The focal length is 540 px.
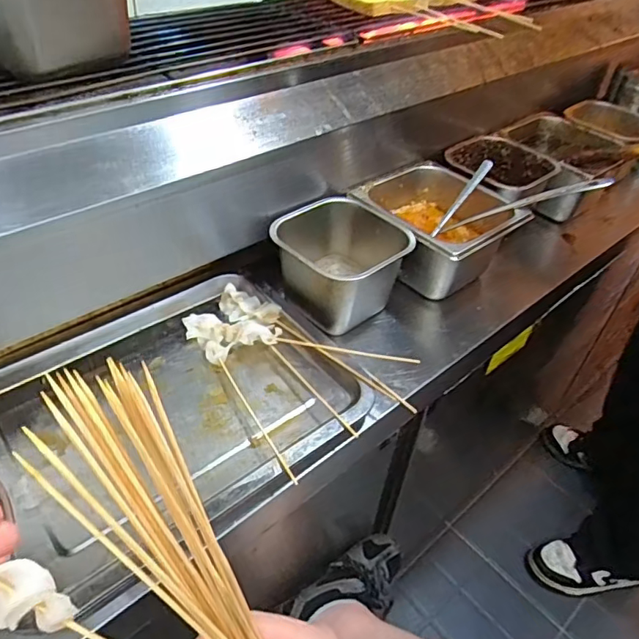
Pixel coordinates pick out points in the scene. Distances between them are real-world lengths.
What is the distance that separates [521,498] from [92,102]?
1.199 meters

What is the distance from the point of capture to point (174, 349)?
56.2 cm

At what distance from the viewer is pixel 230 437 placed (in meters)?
0.492

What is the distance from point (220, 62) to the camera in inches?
21.73

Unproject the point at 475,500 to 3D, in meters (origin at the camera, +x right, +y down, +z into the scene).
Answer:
(0.368, 0.425, 1.260)

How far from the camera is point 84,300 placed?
2.181ft

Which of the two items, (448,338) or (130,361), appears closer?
(130,361)

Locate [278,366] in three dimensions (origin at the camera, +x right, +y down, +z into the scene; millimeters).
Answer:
(-43, 49, 559)

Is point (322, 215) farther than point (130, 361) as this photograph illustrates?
Yes

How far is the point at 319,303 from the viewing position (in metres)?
0.576

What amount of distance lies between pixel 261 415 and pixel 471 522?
89.5cm

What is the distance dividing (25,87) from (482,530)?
1.181 meters

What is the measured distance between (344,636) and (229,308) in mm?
377

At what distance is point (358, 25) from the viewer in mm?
670

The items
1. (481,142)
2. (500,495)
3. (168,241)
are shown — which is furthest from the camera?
(500,495)

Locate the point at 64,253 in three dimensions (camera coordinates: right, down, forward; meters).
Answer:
(-0.304, -0.078, 0.638)

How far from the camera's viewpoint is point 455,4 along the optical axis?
753 mm

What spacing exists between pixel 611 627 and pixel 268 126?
113.9 cm

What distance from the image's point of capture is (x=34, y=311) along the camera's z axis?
62.6cm

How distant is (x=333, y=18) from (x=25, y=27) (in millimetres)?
384

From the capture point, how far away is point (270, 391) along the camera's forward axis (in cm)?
53.5

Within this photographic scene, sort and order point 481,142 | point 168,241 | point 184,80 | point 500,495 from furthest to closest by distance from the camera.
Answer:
point 500,495 > point 481,142 > point 168,241 > point 184,80

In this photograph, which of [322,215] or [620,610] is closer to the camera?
[322,215]
